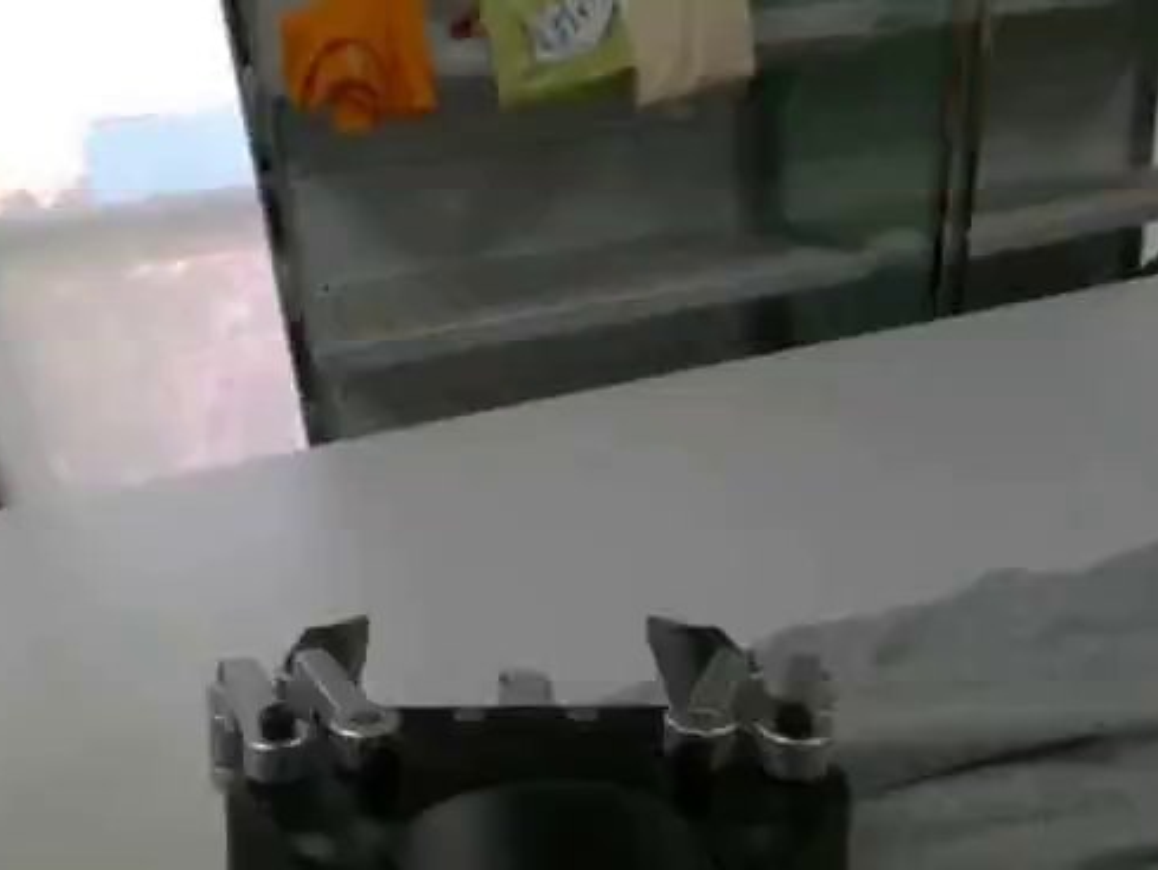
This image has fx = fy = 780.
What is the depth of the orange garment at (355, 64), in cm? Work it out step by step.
Real span ~ 18.4 cm
Edges: (284, 69), (430, 60)
Span in the image = sqrt((430 - 284)**2 + (69 - 60)**2) = 146 px
Distance = focal length * real span / span in the image = 780 * 18.4 / 146 = 98.3 cm
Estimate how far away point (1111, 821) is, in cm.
21.2
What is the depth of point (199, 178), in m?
1.495
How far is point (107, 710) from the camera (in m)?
0.312
